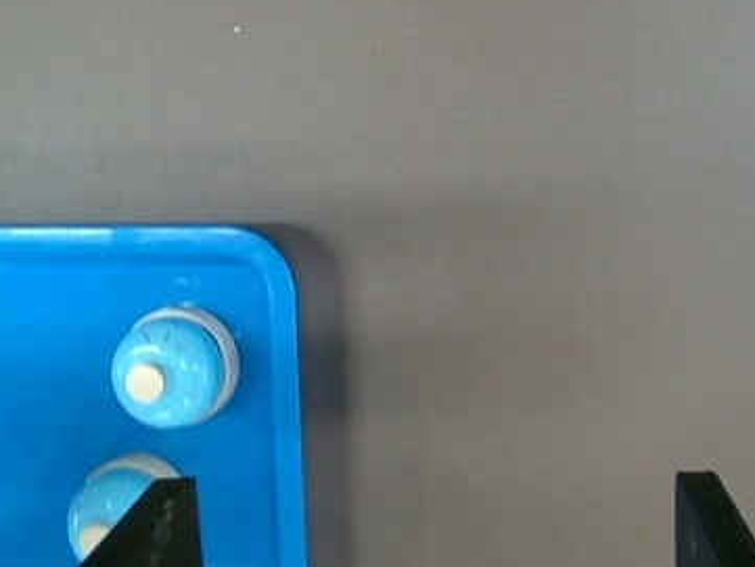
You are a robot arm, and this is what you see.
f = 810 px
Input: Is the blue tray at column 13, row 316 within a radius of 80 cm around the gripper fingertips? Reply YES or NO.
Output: YES
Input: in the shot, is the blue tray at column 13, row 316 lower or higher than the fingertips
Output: higher
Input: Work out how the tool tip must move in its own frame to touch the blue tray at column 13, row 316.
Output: left 26.2 cm, then down 4.6 cm, then forward 29.9 cm
